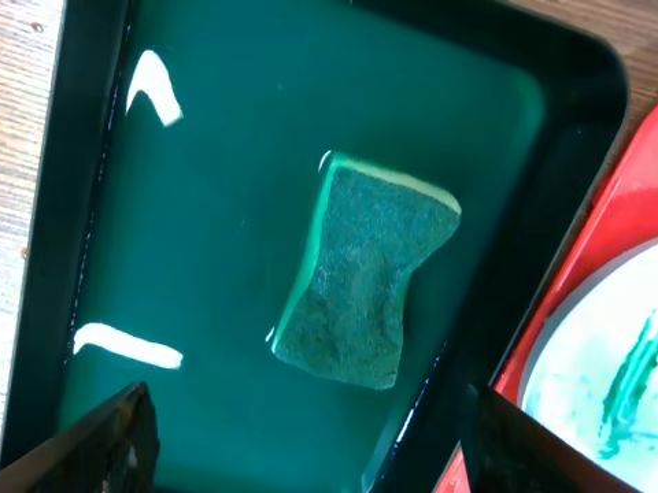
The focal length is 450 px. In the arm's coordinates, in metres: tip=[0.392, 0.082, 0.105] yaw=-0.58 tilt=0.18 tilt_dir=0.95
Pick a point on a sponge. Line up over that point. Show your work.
Sponge: at (363, 267)
Going straight down, the gripper lands at: (306, 271)
Error right in the picture ≈ 0.023 m
Error up in the picture ≈ 0.002 m
Picture right, in the arm's axes = (cos(yaw), sin(yaw)) = (cos(-0.58), sin(-0.58)) = (0.836, -0.548)
Picture up, in the arm's axes = (-sin(yaw), cos(yaw)) = (0.548, 0.836)
Move = error right · picture right + error up · picture up = 0.023 · (0.836, -0.548) + 0.002 · (0.548, 0.836) = (0.020, -0.011) m
Target = tip + move = (0.392, 0.082) + (0.020, -0.011) = (0.412, 0.071) m
Length of the move = √(0.020² + (-0.011)²) = 0.023 m
Already lined up (within 0.02 m)? 0.023 ≥ 0.02, so no
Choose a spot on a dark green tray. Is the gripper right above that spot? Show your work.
Dark green tray: at (214, 165)
Going straight down, the gripper lands at: (306, 271)
Error right in the picture ≈ -0.040 m
Error up in the picture ≈ 0.039 m
Picture right, in the arm's axes = (cos(yaw), sin(yaw)) = (cos(-0.58), sin(-0.58)) = (0.836, -0.548)
Picture up, in the arm's axes = (-sin(yaw), cos(yaw)) = (0.548, 0.836)
Move = error right · picture right + error up · picture up = -0.040 · (0.836, -0.548) + 0.039 · (0.548, 0.836) = (-0.012, 0.055) m
Target = tip + move = (0.392, 0.082) + (-0.012, 0.055) = (0.380, 0.137) m
Length of the move = √((-0.012)² + 0.055²) = 0.056 m
Lined up (within 0.02 m)? 0.056 ≥ 0.02, so no
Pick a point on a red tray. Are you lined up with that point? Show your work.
Red tray: at (644, 193)
Going straight down, the gripper lands at: (306, 271)
Error right in the picture ≈ 0.152 m
Error up in the picture ≈ 0.029 m
Picture right, in the arm's axes = (cos(yaw), sin(yaw)) = (cos(-0.58), sin(-0.58)) = (0.836, -0.548)
Picture up, in the arm's axes = (-sin(yaw), cos(yaw)) = (0.548, 0.836)
Move = error right · picture right + error up · picture up = 0.152 · (0.836, -0.548) + 0.029 · (0.548, 0.836) = (0.143, -0.059) m
Target = tip + move = (0.392, 0.082) + (0.143, -0.059) = (0.535, 0.023) m
Length of the move = √(0.143² + (-0.059)²) = 0.155 m
Lined up (within 0.02 m)? 0.155 ≥ 0.02, so no
